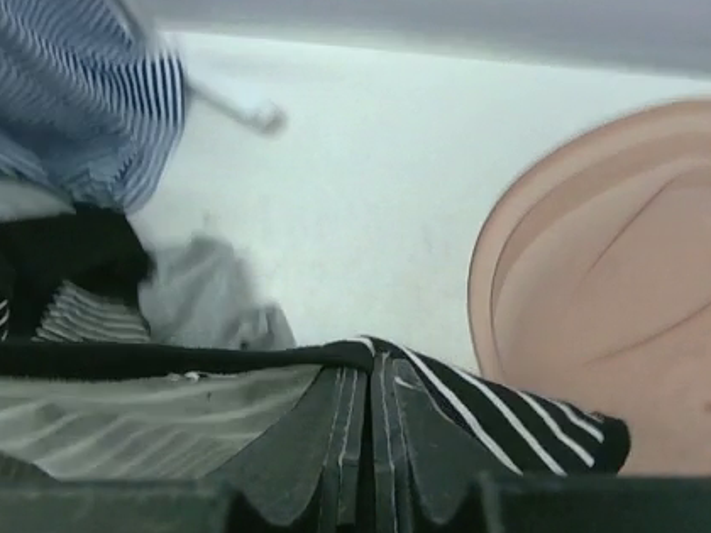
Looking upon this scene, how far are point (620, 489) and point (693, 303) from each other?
597 mm

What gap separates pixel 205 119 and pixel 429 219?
274mm

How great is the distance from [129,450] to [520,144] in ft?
1.860

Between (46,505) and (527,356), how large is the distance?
1.778 feet

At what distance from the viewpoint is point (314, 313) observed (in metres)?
0.598

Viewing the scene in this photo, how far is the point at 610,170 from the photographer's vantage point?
1.807 ft

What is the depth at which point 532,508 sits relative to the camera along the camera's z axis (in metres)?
0.033

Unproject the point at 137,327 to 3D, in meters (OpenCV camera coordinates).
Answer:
(-0.180, 0.051, 0.556)

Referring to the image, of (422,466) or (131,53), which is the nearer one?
(422,466)

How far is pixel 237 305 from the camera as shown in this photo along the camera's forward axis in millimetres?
567

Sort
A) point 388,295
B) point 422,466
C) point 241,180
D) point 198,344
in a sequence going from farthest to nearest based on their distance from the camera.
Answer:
point 241,180, point 388,295, point 198,344, point 422,466

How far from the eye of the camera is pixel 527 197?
51.5cm

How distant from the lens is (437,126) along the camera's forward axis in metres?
0.691

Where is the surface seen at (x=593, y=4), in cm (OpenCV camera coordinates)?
(25.1, -27.7, 69.6)

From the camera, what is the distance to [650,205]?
1.892ft

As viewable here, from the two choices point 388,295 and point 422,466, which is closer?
point 422,466

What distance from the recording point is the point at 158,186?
68.7 cm

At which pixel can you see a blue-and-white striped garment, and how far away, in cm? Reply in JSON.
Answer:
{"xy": [36, 56], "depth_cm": 55.3}
